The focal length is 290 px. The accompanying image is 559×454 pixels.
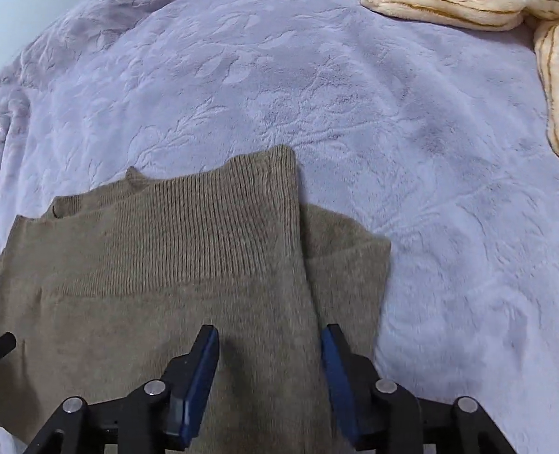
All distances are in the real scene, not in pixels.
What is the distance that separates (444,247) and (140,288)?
0.18 metres

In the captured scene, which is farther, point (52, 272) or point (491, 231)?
point (52, 272)

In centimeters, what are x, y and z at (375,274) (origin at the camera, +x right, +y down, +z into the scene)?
(4.7, 2.3, 13.4)

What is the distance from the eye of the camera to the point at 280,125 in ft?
0.62

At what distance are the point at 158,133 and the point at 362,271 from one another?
7.76 inches

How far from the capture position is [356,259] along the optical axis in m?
0.14

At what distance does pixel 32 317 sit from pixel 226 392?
0.23m

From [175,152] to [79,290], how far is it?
134 millimetres

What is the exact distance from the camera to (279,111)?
0.19 meters

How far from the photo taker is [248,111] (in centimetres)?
20.2

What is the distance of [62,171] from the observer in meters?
0.26

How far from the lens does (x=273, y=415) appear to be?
0.391 feet

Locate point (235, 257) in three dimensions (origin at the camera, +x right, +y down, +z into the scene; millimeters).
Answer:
(-23, 16, 152)

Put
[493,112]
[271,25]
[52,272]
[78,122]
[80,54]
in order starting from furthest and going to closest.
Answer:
[80,54], [78,122], [271,25], [52,272], [493,112]

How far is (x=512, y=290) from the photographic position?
11.7 centimetres

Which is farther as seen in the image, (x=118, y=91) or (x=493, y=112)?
(x=118, y=91)

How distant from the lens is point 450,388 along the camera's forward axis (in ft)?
0.37

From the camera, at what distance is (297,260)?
0.464ft

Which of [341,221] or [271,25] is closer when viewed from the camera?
[341,221]

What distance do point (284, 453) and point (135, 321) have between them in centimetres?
12.0

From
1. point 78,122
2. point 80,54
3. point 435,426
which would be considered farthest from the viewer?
point 80,54

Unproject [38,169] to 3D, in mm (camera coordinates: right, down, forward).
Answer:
(-327, -92, 287)

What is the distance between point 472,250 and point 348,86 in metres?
0.14
